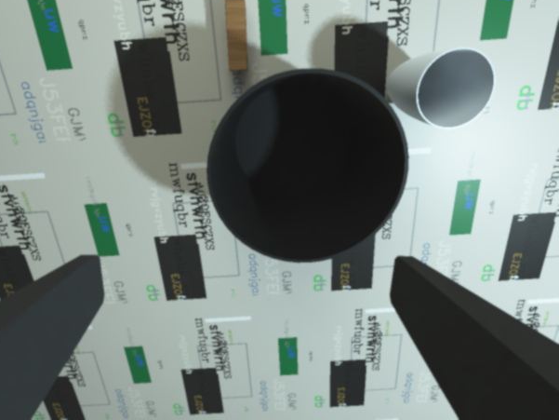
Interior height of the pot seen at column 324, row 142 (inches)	5.7 inches
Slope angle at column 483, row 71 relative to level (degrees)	89 degrees
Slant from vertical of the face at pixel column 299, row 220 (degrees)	6 degrees
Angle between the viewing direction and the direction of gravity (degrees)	24 degrees
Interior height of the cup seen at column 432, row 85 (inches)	4.5 inches
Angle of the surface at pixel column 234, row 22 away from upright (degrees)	90 degrees
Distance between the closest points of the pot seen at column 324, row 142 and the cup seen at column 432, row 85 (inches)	1.1 inches
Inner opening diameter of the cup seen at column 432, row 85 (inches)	2.8 inches
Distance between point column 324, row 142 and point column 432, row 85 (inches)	5.8 inches
